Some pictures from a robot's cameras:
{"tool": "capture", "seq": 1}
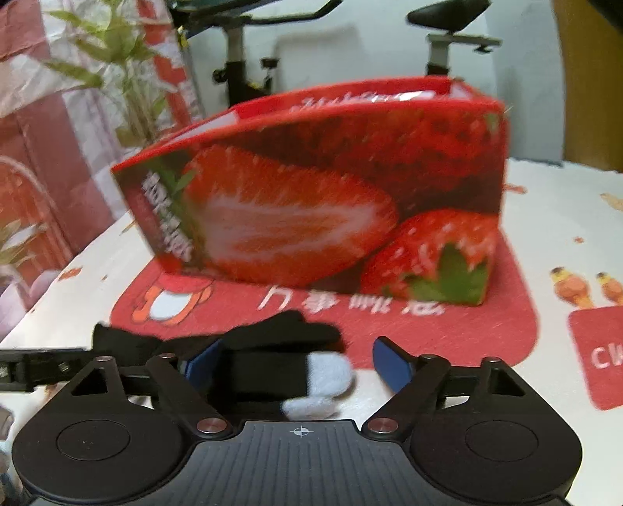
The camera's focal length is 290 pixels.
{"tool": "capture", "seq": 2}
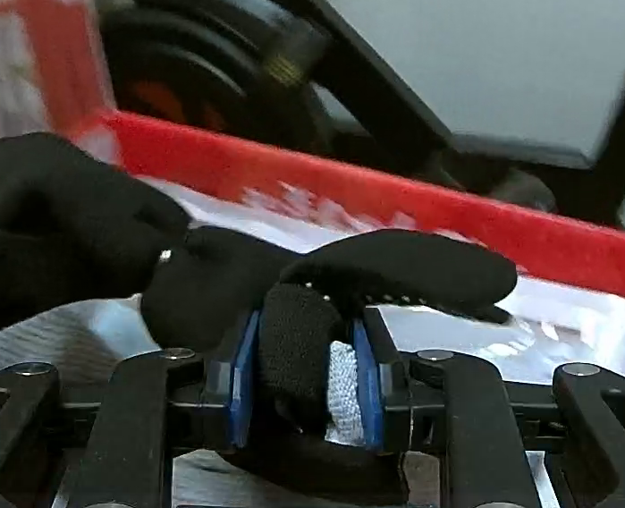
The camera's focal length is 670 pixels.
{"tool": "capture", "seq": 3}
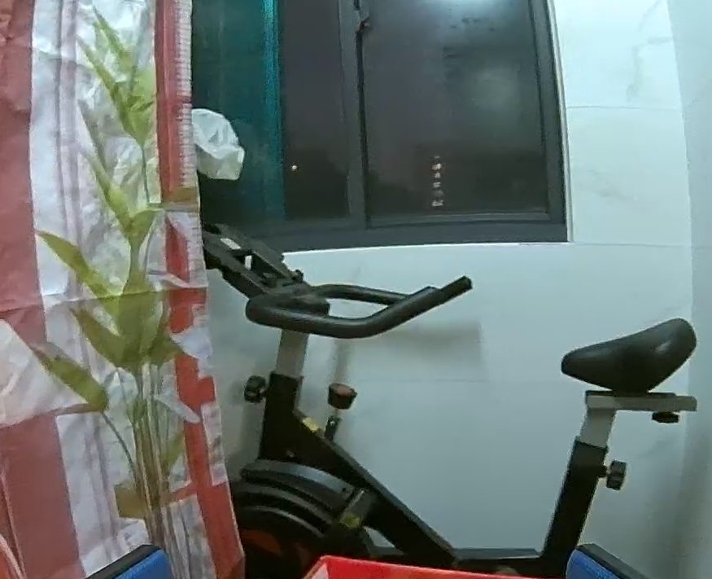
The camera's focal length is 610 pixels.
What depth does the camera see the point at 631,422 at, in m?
1.224 meters
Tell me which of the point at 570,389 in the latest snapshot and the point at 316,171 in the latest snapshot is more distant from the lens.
The point at 316,171 in the latest snapshot
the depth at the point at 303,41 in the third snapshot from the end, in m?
0.816 meters
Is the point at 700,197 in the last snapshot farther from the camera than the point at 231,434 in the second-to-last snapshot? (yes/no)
Yes
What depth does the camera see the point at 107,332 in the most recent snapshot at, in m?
0.782 meters
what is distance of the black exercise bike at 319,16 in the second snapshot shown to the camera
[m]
0.740 meters
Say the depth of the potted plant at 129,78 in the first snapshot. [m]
0.470 meters
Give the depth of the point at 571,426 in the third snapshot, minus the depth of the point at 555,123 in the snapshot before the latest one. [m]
0.297 meters
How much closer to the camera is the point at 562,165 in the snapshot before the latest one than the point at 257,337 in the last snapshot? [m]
0.740 meters
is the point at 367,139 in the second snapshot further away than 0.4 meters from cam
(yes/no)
Yes
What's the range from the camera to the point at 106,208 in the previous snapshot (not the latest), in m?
0.178 meters
